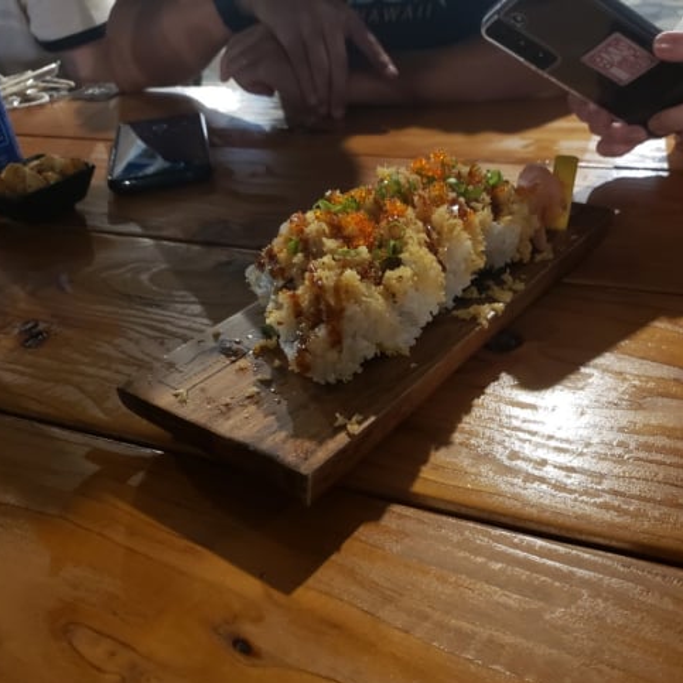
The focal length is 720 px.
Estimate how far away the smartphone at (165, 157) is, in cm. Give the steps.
Opposite edges: (108, 162), (209, 144)
Actual span parallel to the image plane ≈ 9.1 cm
Apparent span = √((209 − 108)² + (162 − 144)²) = 103 px
Depth = focal length × actual span ÷ apparent span = 720 × 9.1 ÷ 103 = 63.6 cm
